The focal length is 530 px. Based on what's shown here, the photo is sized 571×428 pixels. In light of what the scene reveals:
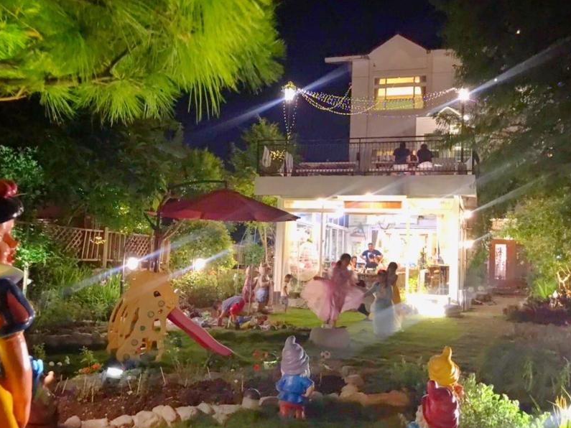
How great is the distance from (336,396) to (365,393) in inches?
15.0

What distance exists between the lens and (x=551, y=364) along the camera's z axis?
19.0 feet

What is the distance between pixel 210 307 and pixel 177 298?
19.8 ft

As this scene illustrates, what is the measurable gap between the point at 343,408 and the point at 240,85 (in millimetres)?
3923

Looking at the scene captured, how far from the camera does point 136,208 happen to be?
8598 millimetres

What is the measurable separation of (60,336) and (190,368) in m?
2.65

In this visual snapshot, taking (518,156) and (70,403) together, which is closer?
(70,403)

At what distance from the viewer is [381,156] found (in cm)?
1603

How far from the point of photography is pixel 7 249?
6.33 ft

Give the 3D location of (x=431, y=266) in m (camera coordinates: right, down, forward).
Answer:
(4.14, 1.50, 14.93)

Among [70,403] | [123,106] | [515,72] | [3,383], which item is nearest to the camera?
[3,383]

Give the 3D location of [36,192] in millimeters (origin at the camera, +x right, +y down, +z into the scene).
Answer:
(-2973, -259, 6422)

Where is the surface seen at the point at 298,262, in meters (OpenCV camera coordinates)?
(0.39, 1.46, 15.83)

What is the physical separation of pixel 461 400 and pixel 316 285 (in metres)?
4.60

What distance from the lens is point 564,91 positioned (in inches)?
268

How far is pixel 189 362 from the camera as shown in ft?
21.3

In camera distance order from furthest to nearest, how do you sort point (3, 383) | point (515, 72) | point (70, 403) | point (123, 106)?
1. point (515, 72)
2. point (70, 403)
3. point (123, 106)
4. point (3, 383)

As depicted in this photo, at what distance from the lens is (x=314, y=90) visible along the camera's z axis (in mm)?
18830

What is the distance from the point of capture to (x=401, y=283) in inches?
604

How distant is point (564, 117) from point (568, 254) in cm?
452

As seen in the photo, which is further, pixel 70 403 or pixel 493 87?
pixel 493 87

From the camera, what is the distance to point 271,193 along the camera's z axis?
14384 millimetres

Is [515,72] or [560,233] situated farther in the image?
[560,233]
